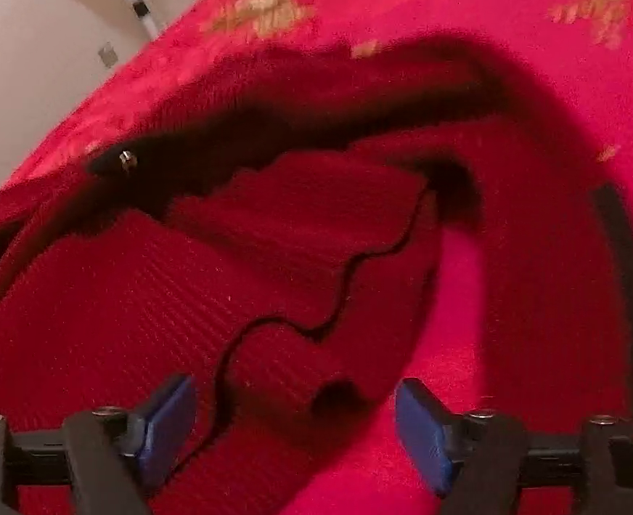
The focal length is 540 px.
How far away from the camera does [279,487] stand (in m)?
0.206

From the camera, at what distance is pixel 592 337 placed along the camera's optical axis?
7.50 inches

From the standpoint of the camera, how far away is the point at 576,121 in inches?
10.22

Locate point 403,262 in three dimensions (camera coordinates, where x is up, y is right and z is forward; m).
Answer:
(-0.002, 0.043, 0.266)

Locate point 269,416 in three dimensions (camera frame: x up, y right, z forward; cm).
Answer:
(-6.6, -1.9, 22.0)

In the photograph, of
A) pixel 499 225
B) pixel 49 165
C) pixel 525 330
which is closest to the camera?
pixel 525 330

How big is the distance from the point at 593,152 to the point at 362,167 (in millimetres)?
132

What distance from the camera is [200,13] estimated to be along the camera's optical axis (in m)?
1.085

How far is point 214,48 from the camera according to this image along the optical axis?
2.623ft

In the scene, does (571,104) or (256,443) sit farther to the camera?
(571,104)

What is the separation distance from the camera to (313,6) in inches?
31.01

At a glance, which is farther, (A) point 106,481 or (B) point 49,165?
(B) point 49,165

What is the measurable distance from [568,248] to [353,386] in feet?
0.360

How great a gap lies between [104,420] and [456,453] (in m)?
0.063

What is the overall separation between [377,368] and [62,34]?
2.022 metres

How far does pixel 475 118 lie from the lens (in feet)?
1.078

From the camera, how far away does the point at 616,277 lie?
19.8 centimetres

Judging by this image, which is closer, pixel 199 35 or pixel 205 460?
pixel 205 460

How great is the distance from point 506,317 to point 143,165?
0.266 metres

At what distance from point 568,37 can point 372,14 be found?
29.6 cm

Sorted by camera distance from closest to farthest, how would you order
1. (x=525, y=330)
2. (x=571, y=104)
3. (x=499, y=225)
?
(x=525, y=330) < (x=499, y=225) < (x=571, y=104)

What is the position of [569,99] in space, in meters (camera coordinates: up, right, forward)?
(0.115, 0.185, 0.356)

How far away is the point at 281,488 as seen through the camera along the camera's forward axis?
0.206 metres
